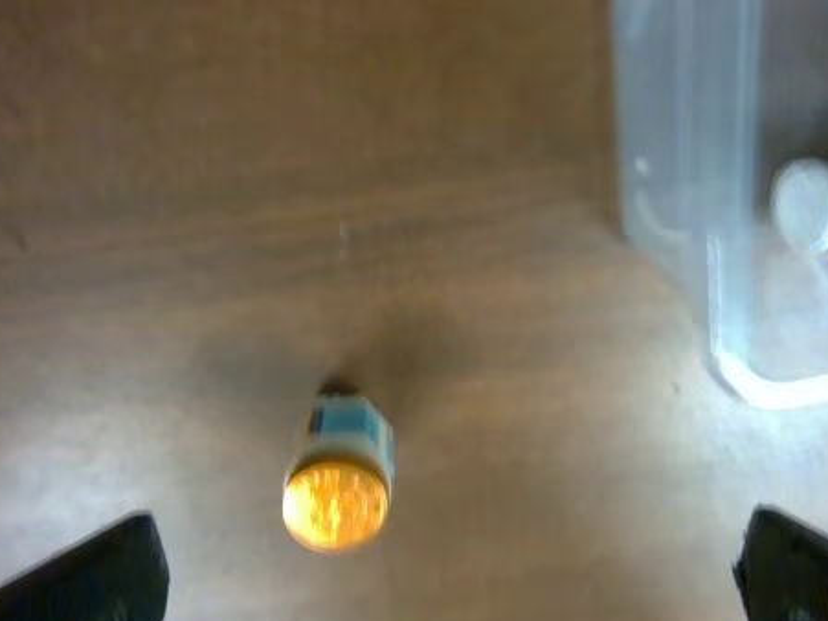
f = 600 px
How much does the wrist need to advance for the fingertips to be even with the white cap? A rough figure will do. 15 cm
What left-right shift would put the TCP in line with the white cap? A rough figure will do. right by 13 cm
In the hand cam, gripper up or down to aim squarely at the white cap? up
